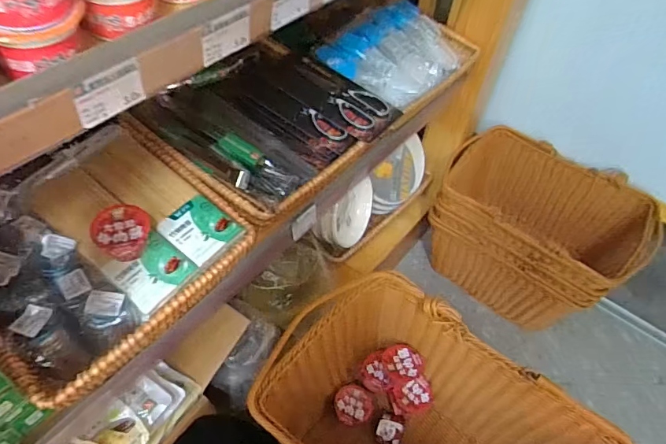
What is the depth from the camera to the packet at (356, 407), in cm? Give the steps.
Edge pixels: (353, 383), (353, 425)
Real span across the view ≈ 7.8 cm
Span in the image = 425 - 383 = 42 px
Focal length ≈ 460 px
Distance = focal length * real span / span in the image = 460 * 7.8 / 42 = 85.4 cm
